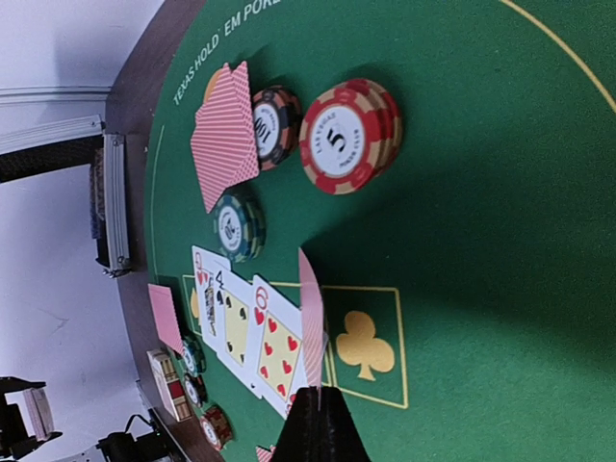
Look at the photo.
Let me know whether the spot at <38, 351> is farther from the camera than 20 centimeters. yes
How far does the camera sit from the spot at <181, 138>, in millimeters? It's 253 millimeters away.
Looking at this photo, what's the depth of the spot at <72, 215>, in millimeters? Somewhere near 598 millimeters.
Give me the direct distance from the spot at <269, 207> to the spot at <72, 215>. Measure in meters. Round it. roughly 0.67 meters
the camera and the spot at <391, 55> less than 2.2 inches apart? no
